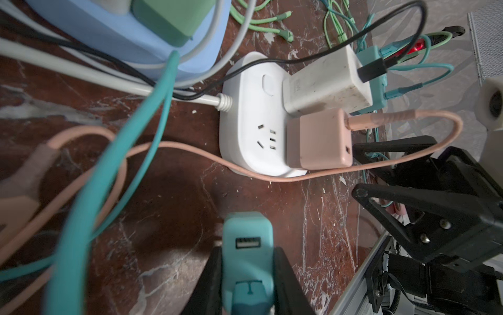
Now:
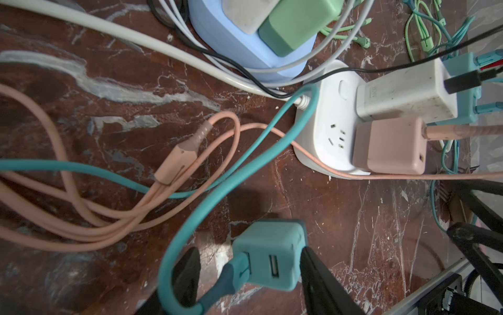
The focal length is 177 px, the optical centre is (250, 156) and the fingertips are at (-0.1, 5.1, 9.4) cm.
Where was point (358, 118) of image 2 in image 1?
[287, 115]
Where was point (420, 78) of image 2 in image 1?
[336, 67]
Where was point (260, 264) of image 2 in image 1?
out of view
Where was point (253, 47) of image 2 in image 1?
[130, 33]
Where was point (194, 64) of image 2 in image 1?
[38, 61]
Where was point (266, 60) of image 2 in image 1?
[155, 51]
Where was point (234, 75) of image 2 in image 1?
[118, 74]
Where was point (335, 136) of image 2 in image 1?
[264, 137]
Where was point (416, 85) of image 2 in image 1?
[334, 75]
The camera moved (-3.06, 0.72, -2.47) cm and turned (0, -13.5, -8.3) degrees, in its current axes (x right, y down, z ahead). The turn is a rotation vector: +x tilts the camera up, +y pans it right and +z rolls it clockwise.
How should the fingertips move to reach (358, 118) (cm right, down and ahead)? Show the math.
In image 1: (287, 115)
Lens distortion: small
With the camera's turn undone = (287, 115) rotated by (0, 13.5, 8.3) degrees = (340, 121)
Disparity in x = 340 − 358 = -18 px
Pixels from centre = 340 − 250 = 90 px
Depth = (focal length × move right − pixels from centre × move ahead) ÷ disparity = (177 × (-3.06) − 90 × (-2.47)) ÷ (-18) = (-541.62 − (-222.3)) ÷ (-18) = -319.32 ÷ (-18) = 17.7 cm
Right of the camera ≈ 10.7 cm
Down from the camera ≈ -3.6 cm
From the fingertips = (right, down, depth) − fingertips = (10.7, -3.6, 17.7) − (-0.1, 5.1, 9.4) = (10.8, -8.7, 8.3) cm
Between the fingers? no
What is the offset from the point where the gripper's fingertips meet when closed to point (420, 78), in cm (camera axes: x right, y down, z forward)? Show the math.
In image 1: (336, 67)
Lens distortion: small
With the camera's turn undone = (336, 67) rotated by (0, 13.5, 8.3) degrees = (411, 70)
Disparity in x = 411 − 420 = -9 px, too small to triangulate
Depth by eye ≈ 13.2 cm
Right of the camera ≈ 12.8 cm
Down from the camera ≈ -5.5 cm
From the fingertips = (right, down, depth) − fingertips = (12.8, -5.5, 13.2) − (-0.1, 5.1, 9.4) = (12.9, -10.6, 3.8) cm
Between the fingers? no
